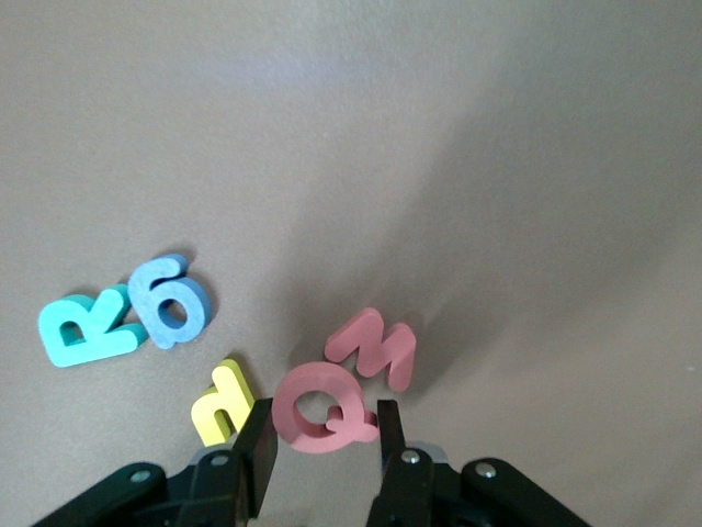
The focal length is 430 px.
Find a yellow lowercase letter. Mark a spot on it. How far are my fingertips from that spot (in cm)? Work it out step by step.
Where the fingertips would meet: pixel (325, 419), depth ≈ 16.4 cm
Yellow lowercase letter: pixel (223, 404), depth ≈ 16.3 cm
Ahead = object depth - fingertip depth = 16.3 - 16.4 = -0.1 cm
Right of the fingertips ≈ -3.9 cm
Down from the fingertips ≈ -0.6 cm
Total distance = √(ahead² + right² + down²) = √((-0.1)² + (-3.9)² + (-0.6)²) = 3.9 cm
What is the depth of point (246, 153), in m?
0.152
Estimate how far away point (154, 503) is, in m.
0.104
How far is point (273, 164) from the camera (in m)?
0.153
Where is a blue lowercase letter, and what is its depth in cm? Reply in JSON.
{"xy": [170, 300], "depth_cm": 15.8}
